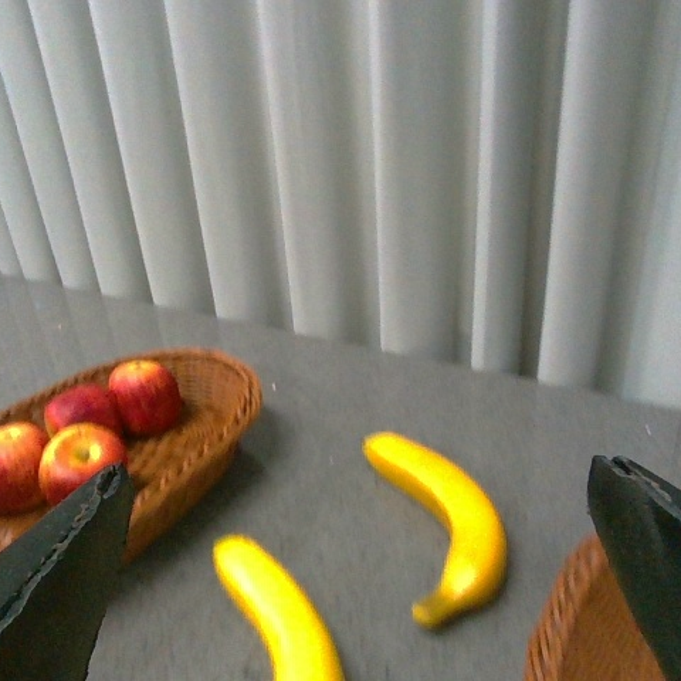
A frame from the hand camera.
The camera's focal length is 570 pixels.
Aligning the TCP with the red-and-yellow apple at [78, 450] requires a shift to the left.
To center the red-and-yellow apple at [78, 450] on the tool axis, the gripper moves 0.174 metres to the left and 0.213 metres down.
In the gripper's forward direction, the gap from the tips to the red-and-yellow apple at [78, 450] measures 0.256 metres.
